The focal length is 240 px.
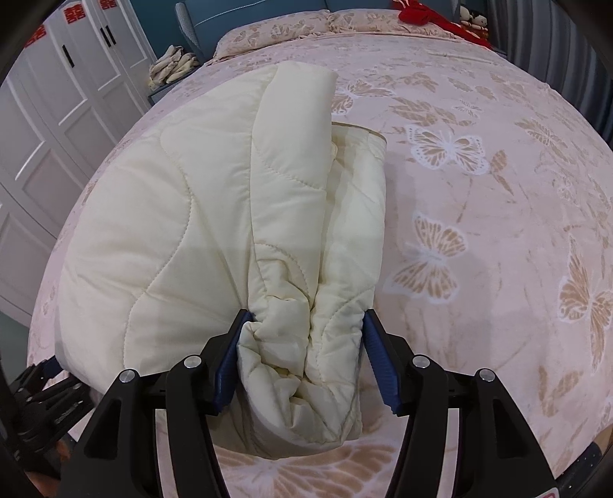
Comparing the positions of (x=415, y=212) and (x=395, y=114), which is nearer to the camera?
(x=415, y=212)

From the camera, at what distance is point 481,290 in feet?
0.463

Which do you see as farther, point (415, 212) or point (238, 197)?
point (415, 212)

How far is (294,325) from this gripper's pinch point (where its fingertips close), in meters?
0.030

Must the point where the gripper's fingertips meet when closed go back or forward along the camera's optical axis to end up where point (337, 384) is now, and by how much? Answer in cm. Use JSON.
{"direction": "back", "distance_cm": 3.4}

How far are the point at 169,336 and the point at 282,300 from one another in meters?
0.059

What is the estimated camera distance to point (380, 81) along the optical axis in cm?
35.2

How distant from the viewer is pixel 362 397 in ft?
0.414

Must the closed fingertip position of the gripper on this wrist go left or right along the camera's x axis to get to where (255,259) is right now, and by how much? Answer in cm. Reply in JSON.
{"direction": "left", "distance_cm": 2.5}

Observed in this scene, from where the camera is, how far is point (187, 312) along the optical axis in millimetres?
102

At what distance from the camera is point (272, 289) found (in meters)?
0.105

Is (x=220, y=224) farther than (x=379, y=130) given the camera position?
No

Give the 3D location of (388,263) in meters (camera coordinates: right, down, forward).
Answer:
(0.059, 0.004, 0.169)

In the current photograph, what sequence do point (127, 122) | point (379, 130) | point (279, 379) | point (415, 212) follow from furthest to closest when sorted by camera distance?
point (127, 122) > point (379, 130) > point (415, 212) > point (279, 379)

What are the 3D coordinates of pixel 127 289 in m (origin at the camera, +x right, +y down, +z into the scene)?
(-0.094, 0.016, 0.097)

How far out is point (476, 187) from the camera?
0.187m

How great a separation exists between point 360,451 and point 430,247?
0.154 m

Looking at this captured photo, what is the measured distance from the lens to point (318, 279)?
0.115 m

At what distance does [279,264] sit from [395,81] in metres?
0.455

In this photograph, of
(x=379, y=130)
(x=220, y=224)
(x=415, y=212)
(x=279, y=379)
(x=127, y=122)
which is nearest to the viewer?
(x=279, y=379)

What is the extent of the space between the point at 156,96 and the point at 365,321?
204.6 centimetres

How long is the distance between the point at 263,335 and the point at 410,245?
0.132m

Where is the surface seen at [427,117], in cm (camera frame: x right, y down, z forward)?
(16.9, -19.9, 26.2)

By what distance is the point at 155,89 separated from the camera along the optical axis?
3.929 feet

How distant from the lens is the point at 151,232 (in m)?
0.104

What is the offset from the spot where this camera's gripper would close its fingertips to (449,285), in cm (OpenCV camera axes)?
(10.1, -1.7, 2.1)

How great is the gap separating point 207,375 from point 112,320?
0.072 m
